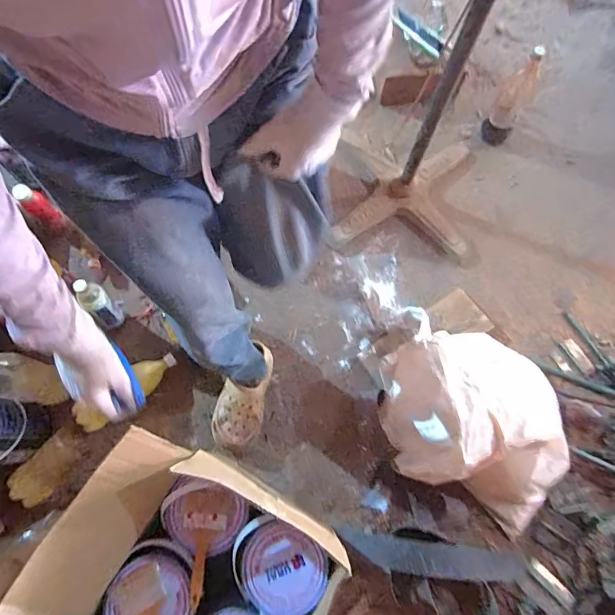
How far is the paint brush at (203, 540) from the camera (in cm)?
82.7
